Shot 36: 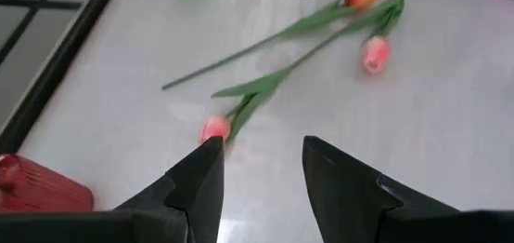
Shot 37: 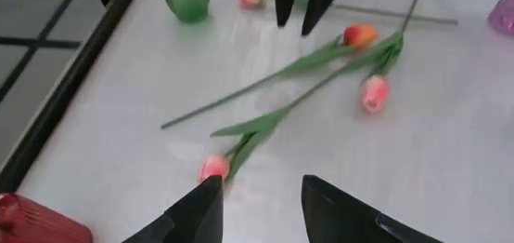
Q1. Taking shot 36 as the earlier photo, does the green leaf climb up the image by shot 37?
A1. No.

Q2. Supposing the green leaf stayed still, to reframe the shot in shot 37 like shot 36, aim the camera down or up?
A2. Down.

